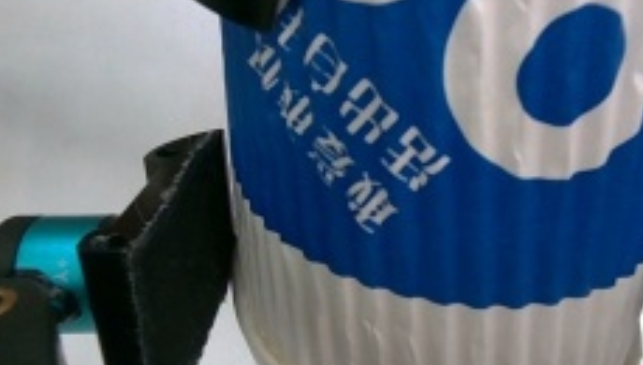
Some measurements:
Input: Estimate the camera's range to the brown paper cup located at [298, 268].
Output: not in view
Input: Find the cup. Give the pixel, then the depth in m.
Output: [445, 150], 0.084 m
